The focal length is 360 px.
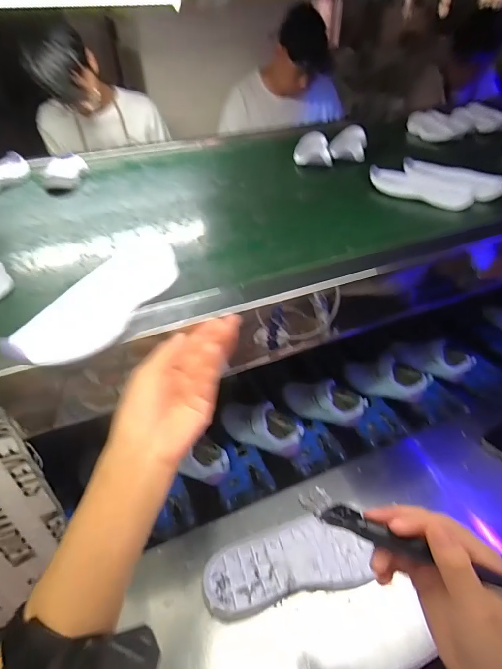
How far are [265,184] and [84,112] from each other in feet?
2.720

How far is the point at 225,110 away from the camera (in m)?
1.537

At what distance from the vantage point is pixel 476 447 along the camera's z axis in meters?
0.622

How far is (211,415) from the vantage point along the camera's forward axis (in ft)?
1.000

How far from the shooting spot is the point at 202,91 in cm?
148.4

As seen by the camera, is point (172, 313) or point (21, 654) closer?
point (21, 654)

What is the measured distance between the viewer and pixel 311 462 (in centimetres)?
64.9

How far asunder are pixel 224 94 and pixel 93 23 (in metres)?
0.991

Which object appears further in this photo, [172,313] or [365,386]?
[365,386]

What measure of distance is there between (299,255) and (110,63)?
2.185 metres

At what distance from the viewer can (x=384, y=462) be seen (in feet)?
1.956

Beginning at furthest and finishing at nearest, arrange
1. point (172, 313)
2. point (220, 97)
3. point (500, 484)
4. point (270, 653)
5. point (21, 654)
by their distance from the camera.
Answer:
1. point (220, 97)
2. point (270, 653)
3. point (500, 484)
4. point (172, 313)
5. point (21, 654)

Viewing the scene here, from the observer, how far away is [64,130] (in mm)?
1317

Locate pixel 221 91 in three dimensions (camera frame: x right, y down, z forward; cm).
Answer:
(-12.2, -99.3, 148.7)

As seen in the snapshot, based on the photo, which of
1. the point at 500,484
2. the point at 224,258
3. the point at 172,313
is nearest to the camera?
the point at 172,313

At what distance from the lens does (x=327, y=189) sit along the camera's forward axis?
2.124 feet

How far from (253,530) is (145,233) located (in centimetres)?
45.3

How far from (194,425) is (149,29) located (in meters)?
1.594

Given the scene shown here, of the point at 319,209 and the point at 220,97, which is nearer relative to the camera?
the point at 319,209

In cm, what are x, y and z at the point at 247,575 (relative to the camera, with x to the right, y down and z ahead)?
(-0.5, 31.7, 47.8)

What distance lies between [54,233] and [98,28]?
2.003 metres

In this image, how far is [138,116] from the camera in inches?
52.24

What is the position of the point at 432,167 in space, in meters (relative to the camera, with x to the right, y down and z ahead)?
(0.323, -0.298, 0.648)
